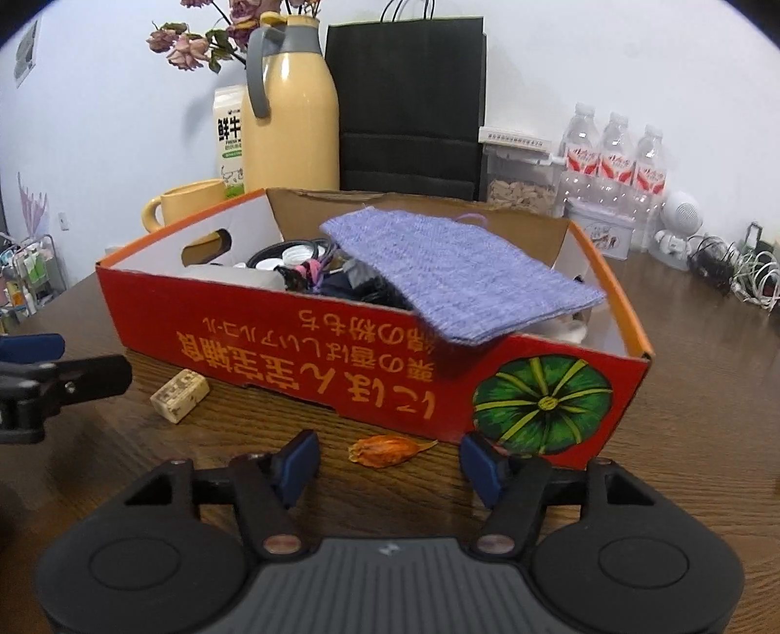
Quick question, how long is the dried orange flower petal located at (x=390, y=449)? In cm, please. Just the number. 4.3
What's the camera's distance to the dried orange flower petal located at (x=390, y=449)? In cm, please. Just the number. 15.7
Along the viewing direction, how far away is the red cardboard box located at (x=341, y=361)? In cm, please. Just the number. 15.9
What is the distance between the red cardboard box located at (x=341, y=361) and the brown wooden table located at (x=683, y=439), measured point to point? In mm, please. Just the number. 214
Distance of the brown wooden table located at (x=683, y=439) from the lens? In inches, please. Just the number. 6.7
